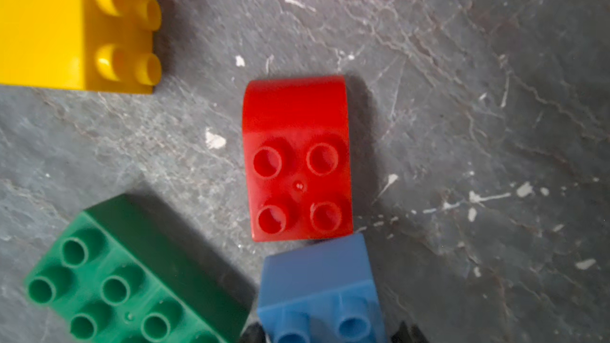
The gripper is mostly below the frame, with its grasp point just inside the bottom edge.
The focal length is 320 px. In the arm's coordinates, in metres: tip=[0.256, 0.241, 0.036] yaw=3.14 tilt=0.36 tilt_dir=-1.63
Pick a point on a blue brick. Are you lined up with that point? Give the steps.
Blue brick: pixel (326, 330)
Going straight down, the gripper lands at: (338, 339)
Error right in the image ~ -0.004 m
Error up in the image ~ 0.008 m
Image right, in the arm's axes = (cos(yaw), sin(yaw)) = (cos(3.14), sin(3.14)) = (-1.000, 0.002)
Image up, in the arm's axes = (-sin(yaw), cos(yaw)) = (-0.002, -1.000)
Move = error right * image right + error up * image up = -0.004 * (-1.000, 0.002) + 0.008 * (-0.002, -1.000) = (0.004, -0.008) m
New position = tip + move = (0.256, 0.241) + (0.004, -0.008) = (0.260, 0.233) m
Length of the move = sqrt(0.004**2 + (-0.008)**2) = 0.009 m
Lined up (within 0.02 m)? 0.009 < 0.02, so yes
